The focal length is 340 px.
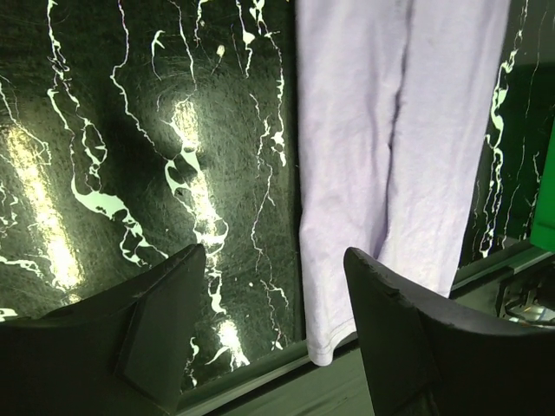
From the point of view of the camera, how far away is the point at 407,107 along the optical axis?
0.948 feet

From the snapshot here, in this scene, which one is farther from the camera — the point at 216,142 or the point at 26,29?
the point at 216,142

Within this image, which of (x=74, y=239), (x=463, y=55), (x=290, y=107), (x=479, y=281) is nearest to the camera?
(x=74, y=239)

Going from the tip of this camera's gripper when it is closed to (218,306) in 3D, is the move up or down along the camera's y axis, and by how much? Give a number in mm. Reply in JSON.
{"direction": "down", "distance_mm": 57}

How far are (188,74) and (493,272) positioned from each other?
47.1 centimetres

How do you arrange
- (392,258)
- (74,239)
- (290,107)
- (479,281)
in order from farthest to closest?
(479,281), (392,258), (290,107), (74,239)

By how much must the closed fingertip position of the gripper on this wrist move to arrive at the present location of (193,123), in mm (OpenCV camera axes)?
(-54, -77, 71)

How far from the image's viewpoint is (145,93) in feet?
0.67

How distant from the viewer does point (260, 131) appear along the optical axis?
24.3 centimetres

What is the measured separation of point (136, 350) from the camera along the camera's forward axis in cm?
8.3

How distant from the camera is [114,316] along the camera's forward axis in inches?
2.86

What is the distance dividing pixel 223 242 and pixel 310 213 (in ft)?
0.25

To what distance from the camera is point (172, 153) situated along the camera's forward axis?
0.722ft

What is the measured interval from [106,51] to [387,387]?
0.21 m

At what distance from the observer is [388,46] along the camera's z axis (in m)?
0.26

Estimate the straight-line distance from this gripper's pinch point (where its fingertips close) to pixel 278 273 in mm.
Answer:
144

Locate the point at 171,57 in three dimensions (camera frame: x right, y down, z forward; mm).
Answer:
(-65, -93, 203)

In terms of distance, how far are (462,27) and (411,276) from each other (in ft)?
0.79

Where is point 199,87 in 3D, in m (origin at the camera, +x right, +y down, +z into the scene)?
(-0.051, -0.079, 0.215)

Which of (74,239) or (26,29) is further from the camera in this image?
(74,239)

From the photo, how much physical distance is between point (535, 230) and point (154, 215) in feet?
1.60

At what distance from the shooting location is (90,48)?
7.24 inches

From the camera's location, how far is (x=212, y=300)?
0.879ft

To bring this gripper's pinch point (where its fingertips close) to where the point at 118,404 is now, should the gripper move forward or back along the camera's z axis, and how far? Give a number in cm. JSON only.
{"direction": "back", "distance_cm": 7.2}

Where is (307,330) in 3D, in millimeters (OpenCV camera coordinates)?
(27, 113, 320)

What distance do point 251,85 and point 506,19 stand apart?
270mm
